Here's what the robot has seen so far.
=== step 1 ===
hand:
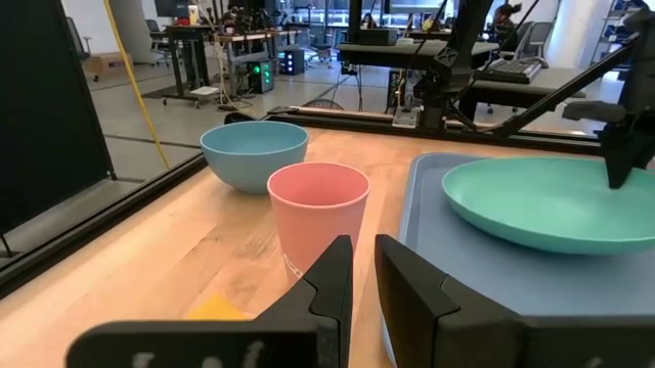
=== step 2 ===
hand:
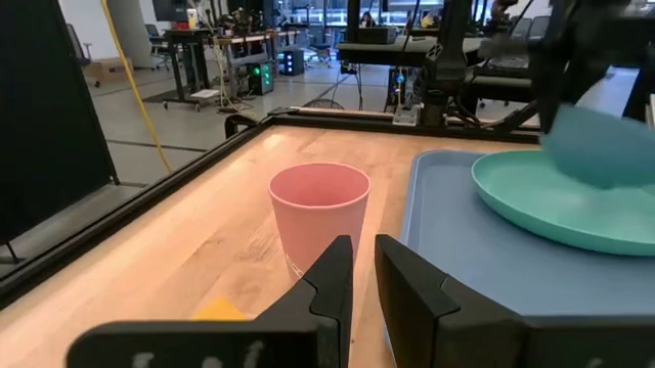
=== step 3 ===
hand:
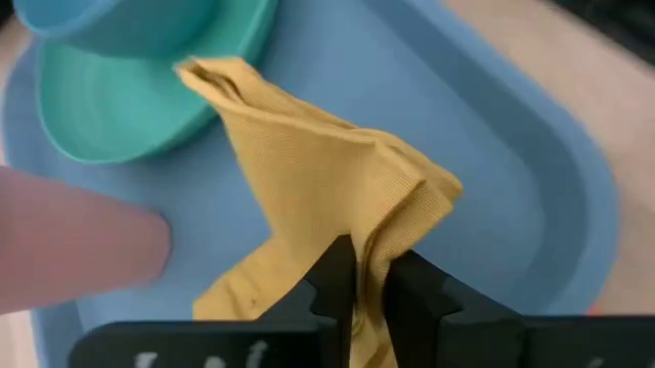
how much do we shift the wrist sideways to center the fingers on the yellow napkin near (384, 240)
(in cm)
right 0.4
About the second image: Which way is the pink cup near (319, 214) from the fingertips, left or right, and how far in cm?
left 1.8
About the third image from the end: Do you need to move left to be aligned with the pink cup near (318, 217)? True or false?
true
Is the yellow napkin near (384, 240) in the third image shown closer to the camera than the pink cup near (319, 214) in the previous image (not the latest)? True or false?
true
